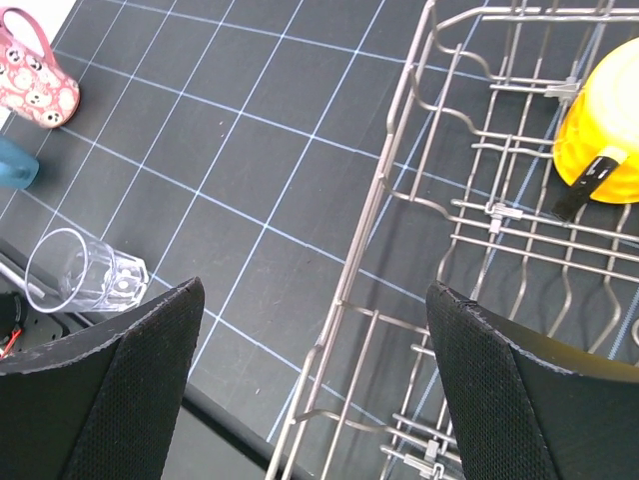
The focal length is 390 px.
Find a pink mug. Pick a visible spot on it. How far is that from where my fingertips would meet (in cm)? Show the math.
Where the fingertips would meet: pixel (313, 287), depth ≈ 14.9 cm
Pink mug: pixel (36, 89), depth ≈ 51.3 cm
Forward = object depth - fingertip depth = 51.3 - 14.9 = 36.4 cm
Right of the fingertips ≈ -37.5 cm
Down from the fingertips ≈ -21.7 cm
Straight-line distance = sqrt(forward^2 + right^2 + down^2) = sqrt(36.4^2 + (-37.5)^2 + (-21.7)^2) = 56.6 cm
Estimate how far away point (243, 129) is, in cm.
45.4
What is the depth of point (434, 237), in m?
0.35
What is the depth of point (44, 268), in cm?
41.3
